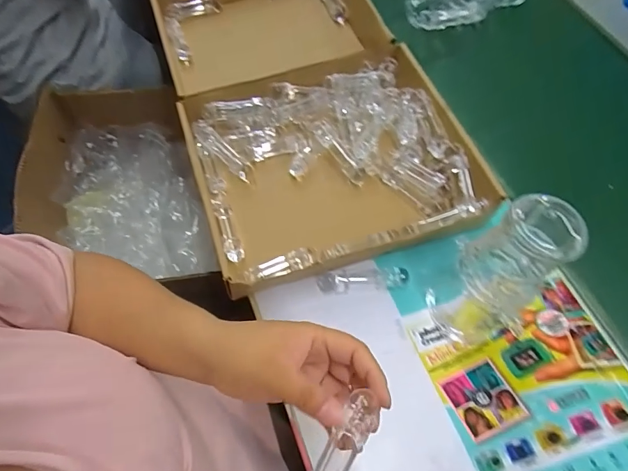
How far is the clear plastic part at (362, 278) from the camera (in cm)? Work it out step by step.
Edges: (317, 283), (409, 275)
Actual size ≈ 10.2 cm
Size in the image = √((409 - 317)² + (283 - 275)²) = 92 px
Focal length ≈ 410 px
Depth = focal length · actual size / size in the image = 410 · 10.2 / 92 = 45.5 cm
